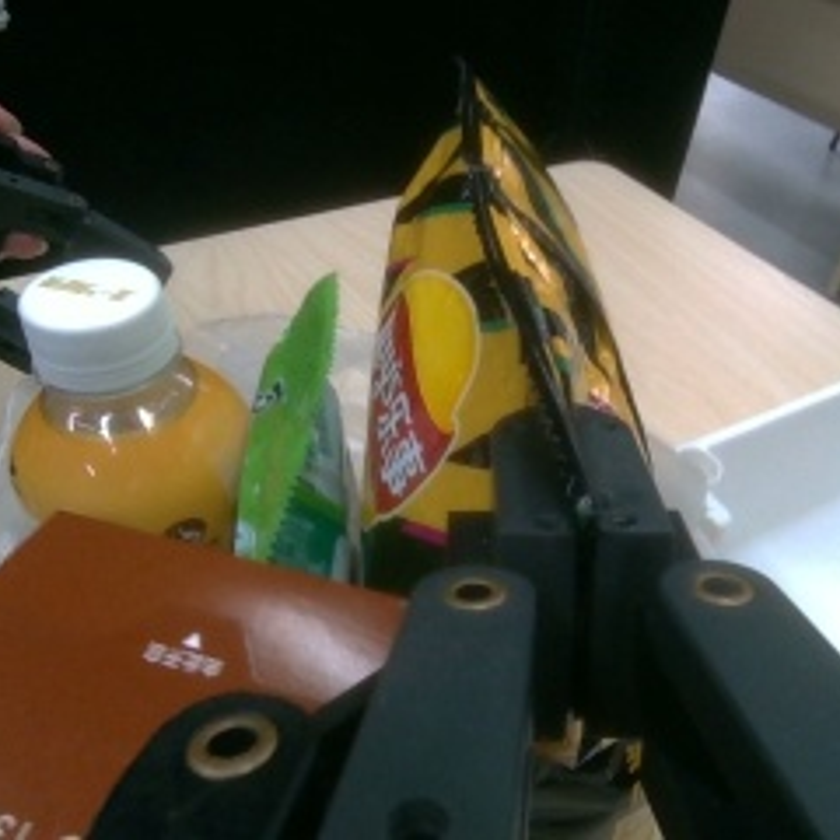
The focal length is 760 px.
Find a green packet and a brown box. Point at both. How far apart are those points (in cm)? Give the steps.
Green packet: at (313, 509), depth ≈ 16.4 cm
Brown box: at (124, 624), depth ≈ 8.5 cm
Difference in the image plane ≈ 0.5 cm
Depth difference = 16.4 - 8.5 = 7.9 cm
Distance = √(difference in the image plane² + depth difference²) = √(0.5² + 7.9²) = 7.9 cm
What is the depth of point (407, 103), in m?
1.380
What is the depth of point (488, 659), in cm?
6.2
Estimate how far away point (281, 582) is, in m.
0.092
